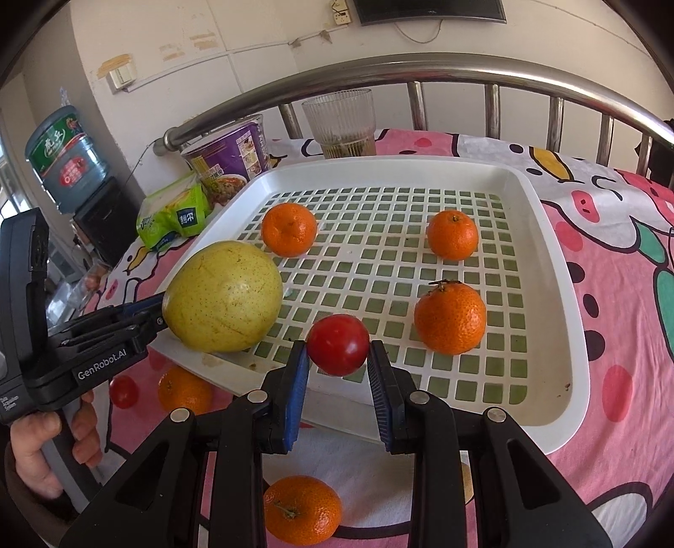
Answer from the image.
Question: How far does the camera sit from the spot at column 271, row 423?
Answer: 2.7 inches

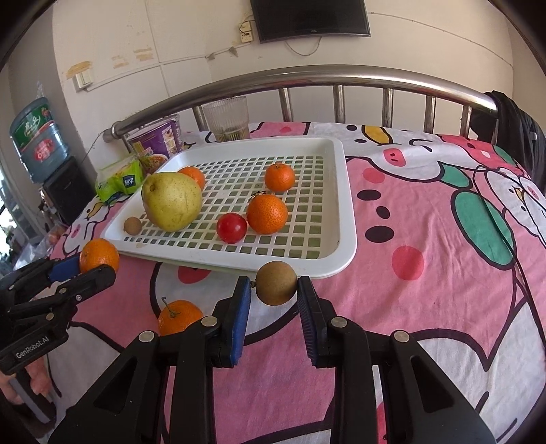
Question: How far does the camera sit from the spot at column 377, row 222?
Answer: 8.2 inches

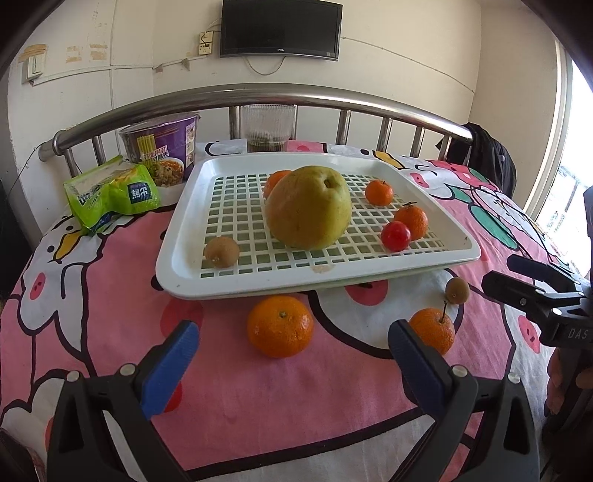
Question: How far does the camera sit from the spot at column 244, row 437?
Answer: 3.8 inches

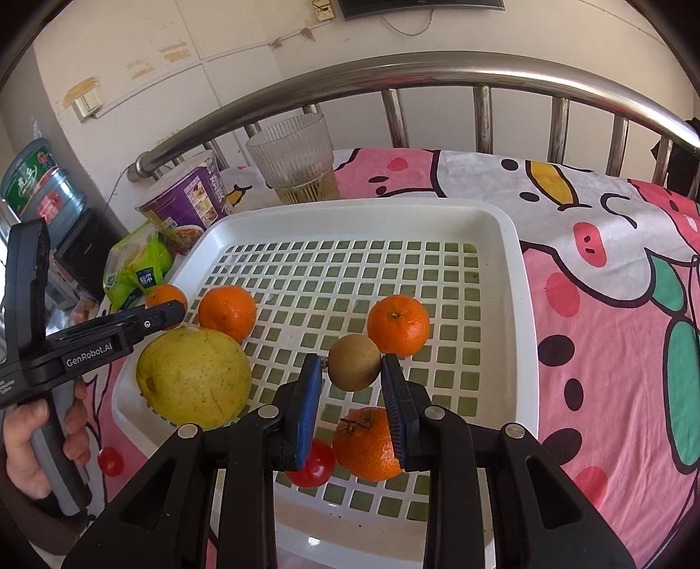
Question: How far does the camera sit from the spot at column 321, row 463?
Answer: 4.4 inches

